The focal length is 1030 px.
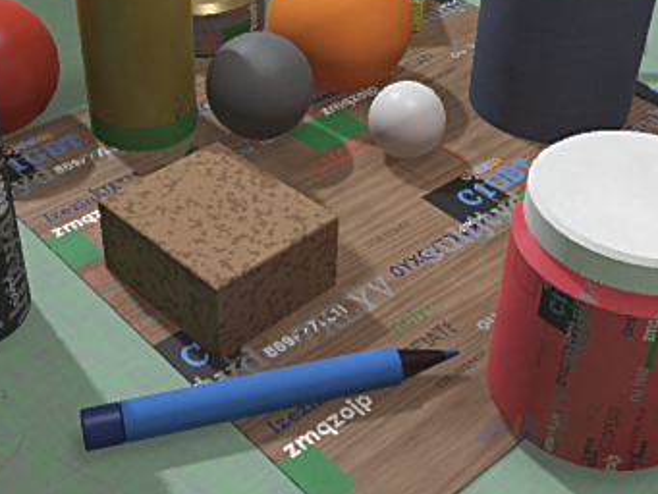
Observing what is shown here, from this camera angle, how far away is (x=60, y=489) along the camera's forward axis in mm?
370

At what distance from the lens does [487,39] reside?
0.543 meters

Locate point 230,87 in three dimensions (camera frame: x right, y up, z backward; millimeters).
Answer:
(-49, 80, -508)

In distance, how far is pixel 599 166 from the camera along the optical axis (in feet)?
1.173

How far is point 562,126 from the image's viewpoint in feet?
1.781

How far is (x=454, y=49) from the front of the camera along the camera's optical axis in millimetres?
631

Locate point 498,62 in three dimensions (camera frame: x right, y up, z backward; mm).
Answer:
(90, 98, -540)

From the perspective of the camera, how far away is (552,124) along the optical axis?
0.543 m

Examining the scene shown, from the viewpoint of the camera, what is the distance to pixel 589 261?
328 mm

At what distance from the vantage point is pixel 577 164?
1.175 feet

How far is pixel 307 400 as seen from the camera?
15.54 inches

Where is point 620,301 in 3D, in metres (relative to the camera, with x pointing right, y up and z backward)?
(0.093, -0.017, -0.330)
